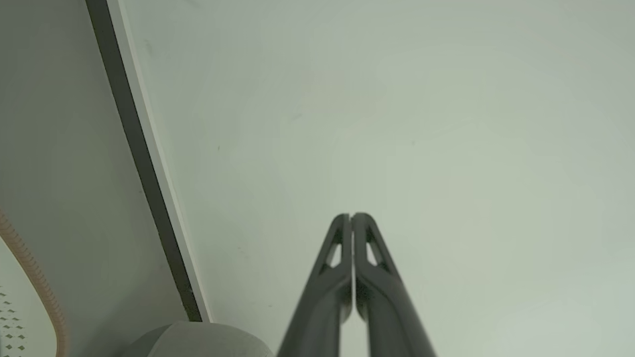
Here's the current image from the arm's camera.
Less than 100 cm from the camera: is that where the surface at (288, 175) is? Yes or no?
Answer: yes
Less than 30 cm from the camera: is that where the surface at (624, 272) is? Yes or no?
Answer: no
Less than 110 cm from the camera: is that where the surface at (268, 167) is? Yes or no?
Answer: yes
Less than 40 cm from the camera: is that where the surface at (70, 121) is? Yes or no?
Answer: no
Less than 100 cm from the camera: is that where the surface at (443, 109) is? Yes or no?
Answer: yes
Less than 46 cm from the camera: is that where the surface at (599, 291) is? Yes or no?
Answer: no
